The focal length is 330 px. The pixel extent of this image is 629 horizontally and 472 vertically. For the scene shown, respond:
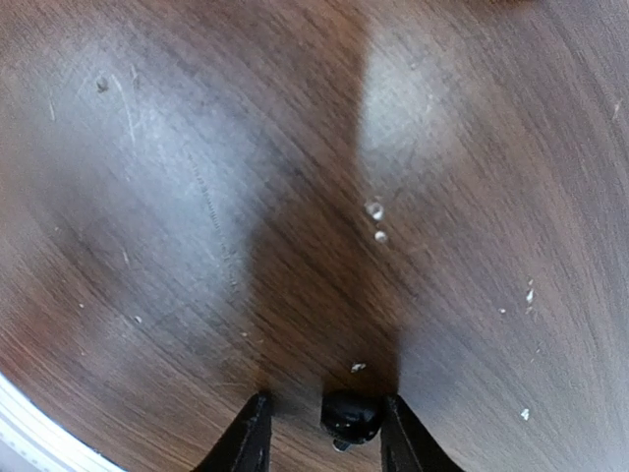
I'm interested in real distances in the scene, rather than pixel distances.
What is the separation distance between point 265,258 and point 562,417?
5.56 inches

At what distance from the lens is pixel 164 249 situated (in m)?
0.071

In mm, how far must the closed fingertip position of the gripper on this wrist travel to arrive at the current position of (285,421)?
14

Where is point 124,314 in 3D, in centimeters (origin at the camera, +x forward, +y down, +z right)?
(8.0, 2.2, -5.4)

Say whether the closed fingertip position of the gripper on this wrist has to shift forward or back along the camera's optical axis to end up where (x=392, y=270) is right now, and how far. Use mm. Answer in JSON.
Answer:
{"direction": "back", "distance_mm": 20}

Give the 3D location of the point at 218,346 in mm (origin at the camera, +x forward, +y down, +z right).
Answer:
(83, 30, -27)

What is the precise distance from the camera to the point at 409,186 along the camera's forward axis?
64mm

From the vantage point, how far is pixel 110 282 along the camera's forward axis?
7.6 cm

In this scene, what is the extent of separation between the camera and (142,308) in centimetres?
7.9

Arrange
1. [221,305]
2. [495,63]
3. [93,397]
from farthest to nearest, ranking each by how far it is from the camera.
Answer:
[93,397], [221,305], [495,63]

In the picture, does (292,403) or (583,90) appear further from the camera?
(292,403)

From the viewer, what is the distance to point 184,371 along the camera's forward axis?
0.088 m

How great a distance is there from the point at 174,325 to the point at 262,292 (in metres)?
0.028

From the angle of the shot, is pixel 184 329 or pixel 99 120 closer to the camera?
pixel 99 120

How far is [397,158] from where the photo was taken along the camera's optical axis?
6.2 centimetres

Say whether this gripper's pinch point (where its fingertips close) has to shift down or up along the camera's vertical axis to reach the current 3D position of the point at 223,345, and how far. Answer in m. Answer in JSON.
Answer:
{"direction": "up", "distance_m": 0.025}

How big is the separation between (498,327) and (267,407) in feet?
0.229

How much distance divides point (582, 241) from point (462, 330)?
41 mm

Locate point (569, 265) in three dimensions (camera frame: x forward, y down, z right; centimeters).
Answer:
(7.1, 0.9, 6.7)

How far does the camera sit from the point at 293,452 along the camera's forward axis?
105mm

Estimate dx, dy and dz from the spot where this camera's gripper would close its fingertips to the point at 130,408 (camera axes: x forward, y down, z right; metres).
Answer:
(0.008, 0.011, -0.073)

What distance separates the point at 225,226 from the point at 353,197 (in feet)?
0.090

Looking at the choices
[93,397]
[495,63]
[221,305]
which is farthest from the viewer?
[93,397]

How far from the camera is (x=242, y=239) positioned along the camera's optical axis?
0.070 meters

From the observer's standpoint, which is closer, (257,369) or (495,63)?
(495,63)

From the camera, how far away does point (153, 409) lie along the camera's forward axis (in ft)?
0.321

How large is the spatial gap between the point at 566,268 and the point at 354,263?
0.191 feet
